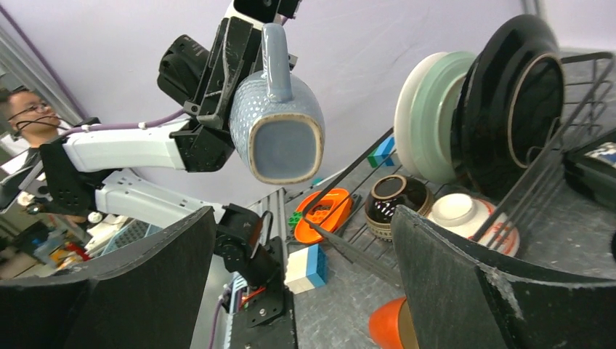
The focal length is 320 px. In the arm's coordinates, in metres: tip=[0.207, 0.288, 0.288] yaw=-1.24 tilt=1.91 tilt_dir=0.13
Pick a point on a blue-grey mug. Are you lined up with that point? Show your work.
Blue-grey mug: pixel (277, 123)
Going straight down, the gripper lands: below the image
Error right in the image ≈ 0.003 m
Error up in the image ≈ 0.036 m
Image right, in the arm's axes = (cos(yaw), sin(yaw)) = (cos(-1.24), sin(-1.24)) = (0.325, -0.946)
Image up, in the arm's axes = (-sin(yaw), cos(yaw)) = (0.946, 0.325)
Move = error right * image right + error up * image up = 0.003 * (0.325, -0.946) + 0.036 * (0.946, 0.325) = (0.035, 0.009) m
New position = tip + move = (0.207, 0.288) + (0.035, 0.009) = (0.242, 0.297) m
Length of the move = sqrt(0.035^2 + 0.009^2) = 0.036 m
Lined up (within 0.02 m)? 0.036 >= 0.02, so no
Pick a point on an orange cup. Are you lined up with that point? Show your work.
Orange cup: pixel (390, 323)
Going straight down, the gripper lands: below the image
Error right in the image ≈ -0.018 m
Error up in the image ≈ 0.089 m
Image right, in the arm's axes = (cos(yaw), sin(yaw)) = (cos(-1.24), sin(-1.24)) = (0.325, -0.946)
Image up, in the arm's axes = (-sin(yaw), cos(yaw)) = (0.946, 0.325)
Move = error right * image right + error up * image up = -0.018 * (0.325, -0.946) + 0.089 * (0.946, 0.325) = (0.078, 0.046) m
New position = tip + move = (0.207, 0.288) + (0.078, 0.046) = (0.285, 0.334) m
Length of the move = sqrt(0.078^2 + 0.046^2) = 0.091 m
Lined up (within 0.02 m)? 0.091 >= 0.02, so no
